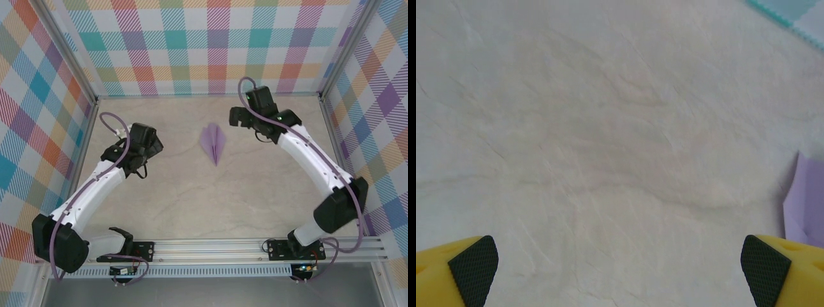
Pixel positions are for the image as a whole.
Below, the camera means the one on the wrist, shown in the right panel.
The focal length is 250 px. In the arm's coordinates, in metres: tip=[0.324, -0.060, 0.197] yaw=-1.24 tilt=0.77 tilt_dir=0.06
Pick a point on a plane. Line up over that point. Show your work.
Plane: pixel (808, 204)
Where the gripper would land: (573, 235)
Gap right in the picture ≈ 0.305 m
Gap up in the picture ≈ 0.033 m
Picture right, in the arm's axes = (cos(yaw), sin(yaw)) = (cos(-1.24), sin(-1.24)) = (0.325, -0.946)
Picture up, in the arm's axes = (-sin(yaw), cos(yaw)) = (0.946, 0.325)
Move = gap right × picture right + gap up × picture up = 0.305 × (0.325, -0.946) + 0.033 × (0.946, 0.325) = (0.130, -0.278) m
Target = tip + move = (0.324, -0.060) + (0.130, -0.278) = (0.454, -0.338) m
Length of the move = √(0.130² + (-0.278)²) = 0.307 m
Lined up before moving (within 0.02 m)? 0.307 ≥ 0.02, so no
